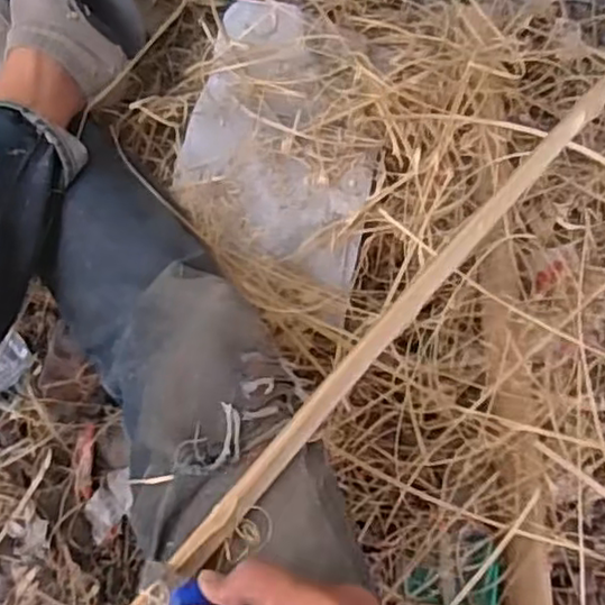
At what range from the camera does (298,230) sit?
2.348 feet

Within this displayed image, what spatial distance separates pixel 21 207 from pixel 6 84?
143 millimetres

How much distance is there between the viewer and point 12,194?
593 mm

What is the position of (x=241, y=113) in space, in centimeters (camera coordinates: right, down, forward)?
(-6.3, -19.5, 75.0)

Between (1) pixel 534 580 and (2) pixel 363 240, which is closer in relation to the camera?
(1) pixel 534 580

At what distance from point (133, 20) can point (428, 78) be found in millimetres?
317

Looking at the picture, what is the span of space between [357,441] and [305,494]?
0.762 feet

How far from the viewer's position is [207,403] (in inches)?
18.85

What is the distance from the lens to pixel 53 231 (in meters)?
0.633

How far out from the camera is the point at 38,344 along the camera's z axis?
2.329ft

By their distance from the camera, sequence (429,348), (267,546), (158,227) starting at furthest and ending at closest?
(429,348)
(158,227)
(267,546)

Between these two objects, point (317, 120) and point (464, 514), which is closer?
point (464, 514)

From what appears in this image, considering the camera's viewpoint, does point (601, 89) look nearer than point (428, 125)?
Yes

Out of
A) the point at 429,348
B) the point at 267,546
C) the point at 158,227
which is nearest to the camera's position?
the point at 267,546

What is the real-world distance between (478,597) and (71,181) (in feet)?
1.691

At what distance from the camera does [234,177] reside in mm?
729

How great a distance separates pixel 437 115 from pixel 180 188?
0.274 metres

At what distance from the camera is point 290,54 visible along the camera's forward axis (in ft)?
2.503

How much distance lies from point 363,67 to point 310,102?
0.218ft

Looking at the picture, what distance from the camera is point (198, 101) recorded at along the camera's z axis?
2.487ft

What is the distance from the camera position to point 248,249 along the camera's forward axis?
2.286 ft

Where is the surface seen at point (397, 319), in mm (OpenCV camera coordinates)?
(68, 12, 539)

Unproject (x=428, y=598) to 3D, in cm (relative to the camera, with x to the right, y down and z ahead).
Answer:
(11.0, 26.4, 68.3)
